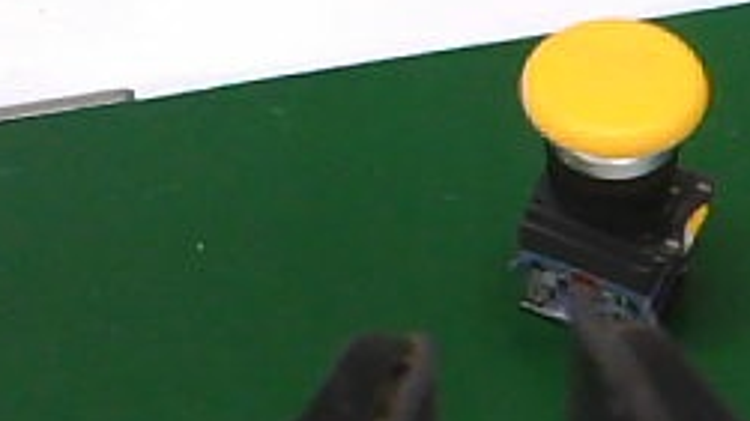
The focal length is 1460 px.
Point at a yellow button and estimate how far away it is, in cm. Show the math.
Position in the image: (617, 85)
Edges: (521, 89), (706, 89)
Size in pixels = 706 - 521 = 185 px
Real size ≈ 3.8 cm
Distance = focal length * real size / size in pixels = 1460 * 3.8 / 185 = 30.0 cm
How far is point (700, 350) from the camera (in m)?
0.34
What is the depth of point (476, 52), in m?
0.41
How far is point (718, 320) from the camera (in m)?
0.34
